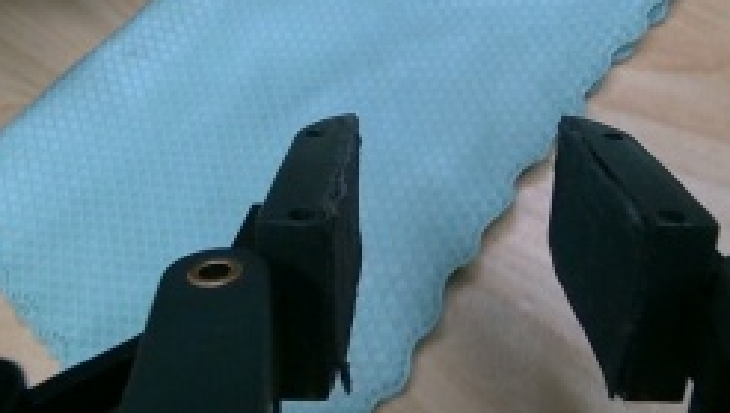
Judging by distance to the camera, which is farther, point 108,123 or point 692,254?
point 108,123

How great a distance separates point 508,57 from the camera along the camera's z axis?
159 mm

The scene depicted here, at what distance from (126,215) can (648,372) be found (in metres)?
0.129

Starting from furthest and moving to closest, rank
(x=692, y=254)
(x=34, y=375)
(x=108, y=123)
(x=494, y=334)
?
(x=108, y=123) > (x=34, y=375) > (x=494, y=334) > (x=692, y=254)

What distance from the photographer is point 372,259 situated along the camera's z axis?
0.459ft

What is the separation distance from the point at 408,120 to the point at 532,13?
4.6 centimetres

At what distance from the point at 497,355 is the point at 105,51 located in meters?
0.138

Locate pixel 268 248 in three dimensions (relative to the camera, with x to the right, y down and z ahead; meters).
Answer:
(-0.011, 0.005, 0.077)

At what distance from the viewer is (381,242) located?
0.141m

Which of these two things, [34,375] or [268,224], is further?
[34,375]

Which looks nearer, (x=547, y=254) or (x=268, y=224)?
(x=268, y=224)

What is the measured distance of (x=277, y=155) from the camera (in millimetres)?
160

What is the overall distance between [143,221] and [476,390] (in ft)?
0.290

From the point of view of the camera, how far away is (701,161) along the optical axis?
135 millimetres

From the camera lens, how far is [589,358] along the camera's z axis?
0.399 ft

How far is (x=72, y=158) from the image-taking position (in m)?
0.176

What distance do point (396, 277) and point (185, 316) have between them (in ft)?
0.238

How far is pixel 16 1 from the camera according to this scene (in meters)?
0.220

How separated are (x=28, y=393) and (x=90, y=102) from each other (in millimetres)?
134

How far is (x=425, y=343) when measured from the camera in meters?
0.130

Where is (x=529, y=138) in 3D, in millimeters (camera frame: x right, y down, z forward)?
(38, -16, 145)

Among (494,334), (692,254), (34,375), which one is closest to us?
(692,254)

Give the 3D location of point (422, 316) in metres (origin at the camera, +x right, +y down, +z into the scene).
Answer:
(0.012, 0.022, 0.131)
